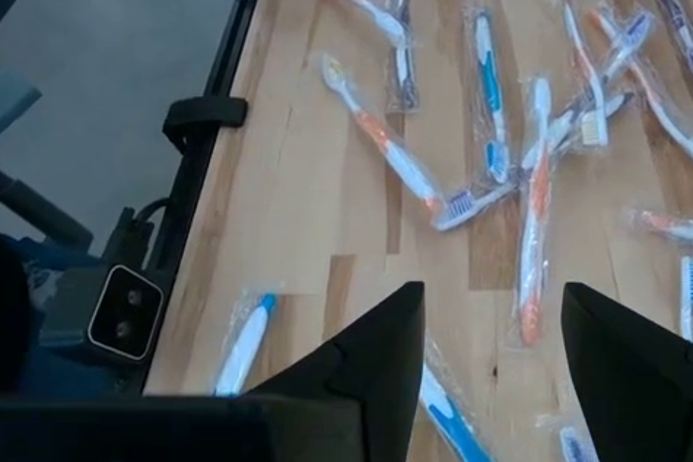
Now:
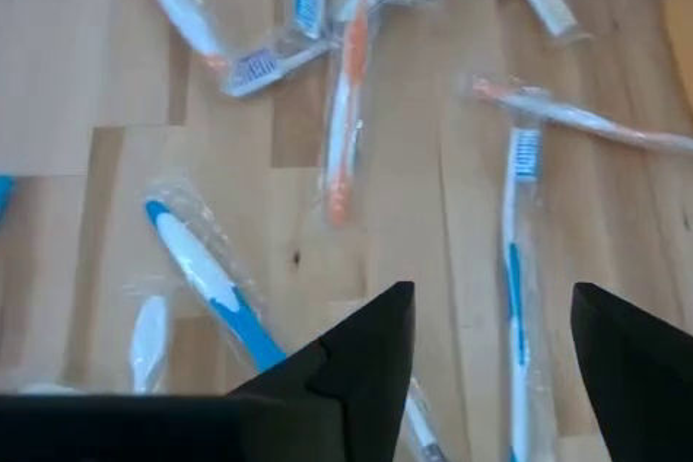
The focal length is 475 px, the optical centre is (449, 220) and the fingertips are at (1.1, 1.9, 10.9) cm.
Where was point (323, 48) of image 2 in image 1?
[507, 190]
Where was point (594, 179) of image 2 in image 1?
out of view
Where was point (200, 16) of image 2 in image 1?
[417, 168]
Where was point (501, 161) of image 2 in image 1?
[675, 286]
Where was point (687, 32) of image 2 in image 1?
out of view
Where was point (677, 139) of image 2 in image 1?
out of view
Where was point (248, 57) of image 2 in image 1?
[454, 199]
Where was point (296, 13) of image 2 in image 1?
[489, 163]
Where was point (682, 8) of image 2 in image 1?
out of view
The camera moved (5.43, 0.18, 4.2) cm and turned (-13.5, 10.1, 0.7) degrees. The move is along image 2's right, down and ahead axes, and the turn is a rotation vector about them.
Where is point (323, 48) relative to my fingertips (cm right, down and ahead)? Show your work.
In image 1: (507, 190)
Lens distortion: small
Without the rotation = (507, 190) rotated by (13.5, -10.1, -0.7) degrees = (422, 74)
Shift in x = 422 − 323 = 99 px
Pixels from centre = 422 − 449 = -27 px
Depth = (focal length × move right − pixels from centre × move ahead) / shift = (475 × 5.43 − (-27) × 4.2) / 99 = (2579.25 − (-113.4)) / 99 = 2692.65 / 99 = 27.2 cm
Right of the camera = (x − centre x) × depth / focal length = (323 − 449) × 27.2 / 475 = -7.2 cm
Down from the camera = (y − centre y) × depth / focal length = (48 − 220) × 27.2 / 475 = -9.8 cm
From the fingertips = (right, down, depth) − fingertips = (-7.2, -9.8, 27.2) − (1.1, 1.9, 10.9) = (-8.3, -11.7, 16.3) cm
Between the fingers? no
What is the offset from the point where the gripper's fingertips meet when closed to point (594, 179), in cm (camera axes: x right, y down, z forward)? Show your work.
In image 1: out of view, so can't triangulate
Depth by eye ≈ 26.9 cm
Right of the camera = (x − centre x) × depth / focal length = (594 − 449) × 26.9 / 475 = 8.2 cm
Down from the camera = (y − centre y) × depth / focal length = (179 − 220) × 26.9 / 475 = -2.3 cm
From the fingertips = (right, down, depth) − fingertips = (8.2, -2.3, 26.9) − (1.1, 1.9, 10.9) = (7.1, -4.2, 16.0) cm
Between the fingers? no
